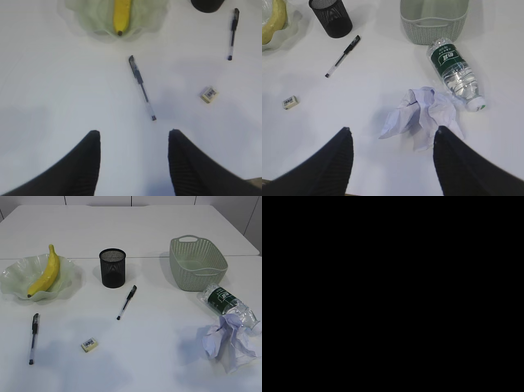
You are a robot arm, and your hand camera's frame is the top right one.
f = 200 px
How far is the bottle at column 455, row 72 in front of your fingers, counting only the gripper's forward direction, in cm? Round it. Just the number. 28
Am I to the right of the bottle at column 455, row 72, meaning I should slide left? no
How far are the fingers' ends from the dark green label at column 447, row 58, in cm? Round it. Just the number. 33
